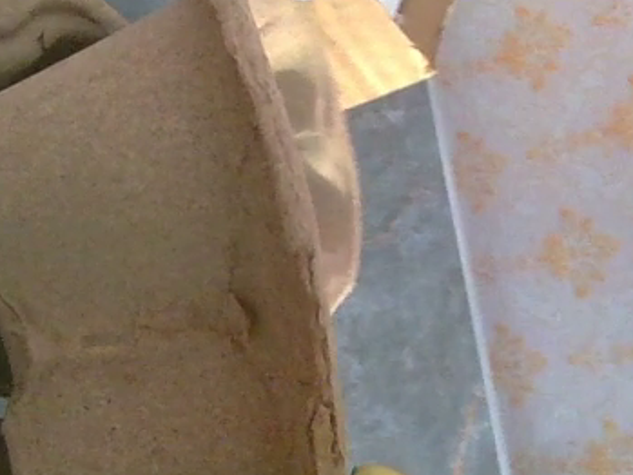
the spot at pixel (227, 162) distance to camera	0.082 m.
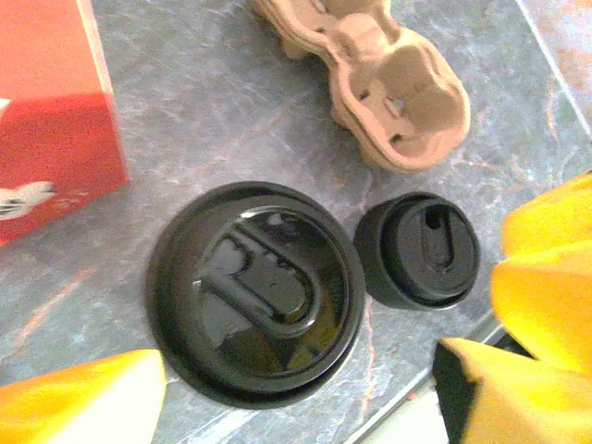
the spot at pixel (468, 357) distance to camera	0.079 m.
